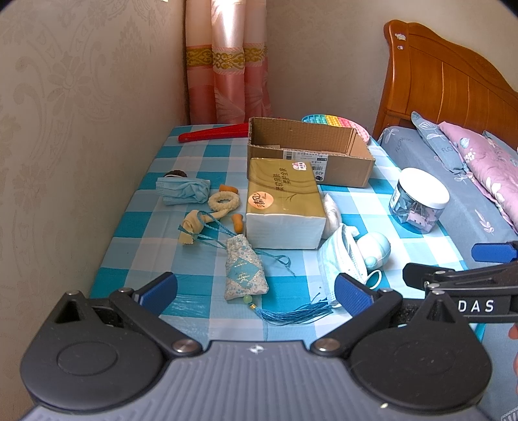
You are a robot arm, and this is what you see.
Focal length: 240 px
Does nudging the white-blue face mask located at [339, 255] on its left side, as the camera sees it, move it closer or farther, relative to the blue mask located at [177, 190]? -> Farther
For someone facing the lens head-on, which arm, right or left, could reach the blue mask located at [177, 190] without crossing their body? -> Right
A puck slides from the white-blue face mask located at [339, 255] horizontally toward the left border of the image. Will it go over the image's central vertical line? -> Yes
